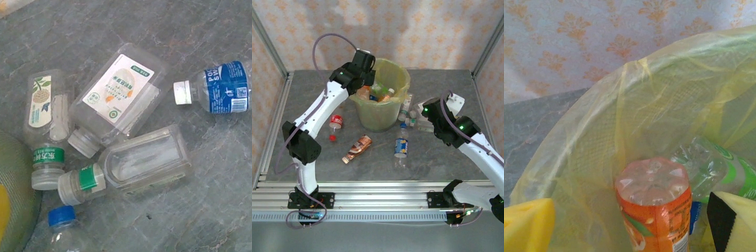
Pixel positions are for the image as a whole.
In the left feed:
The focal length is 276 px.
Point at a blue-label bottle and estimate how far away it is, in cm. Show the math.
Pixel: (247, 86)
Edges: (239, 61), (245, 111)
Apparent size = sqrt((245 - 239)**2 + (111 - 61)**2) = 50 px
Physical size ~ 6.2 cm
Depth = focal length * physical size / apparent size = 276 * 6.2 / 50 = 34.2 cm
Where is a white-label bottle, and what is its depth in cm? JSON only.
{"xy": [117, 93], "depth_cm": 36.4}
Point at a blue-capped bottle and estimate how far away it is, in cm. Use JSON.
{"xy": [64, 231], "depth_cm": 31.6}
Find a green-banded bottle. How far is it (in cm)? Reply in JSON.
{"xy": [46, 115], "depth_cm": 36.4}
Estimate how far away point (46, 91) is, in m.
0.380
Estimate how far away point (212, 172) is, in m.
0.346
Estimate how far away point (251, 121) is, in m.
0.366
